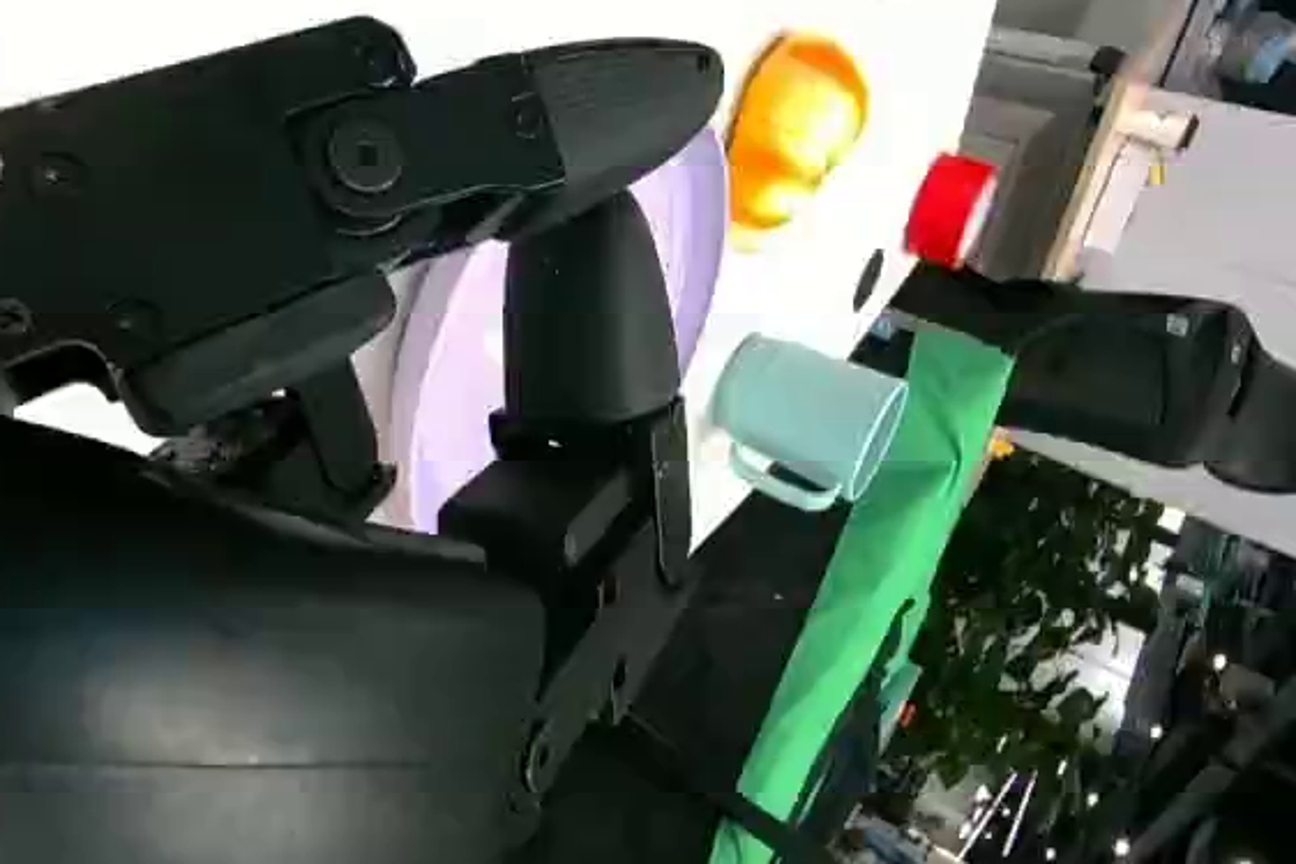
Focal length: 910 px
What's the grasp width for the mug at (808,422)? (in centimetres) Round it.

11 cm

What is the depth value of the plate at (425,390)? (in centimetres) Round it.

28 cm

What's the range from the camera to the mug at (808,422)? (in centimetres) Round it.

52 cm

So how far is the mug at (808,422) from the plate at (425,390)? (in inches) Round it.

12 in

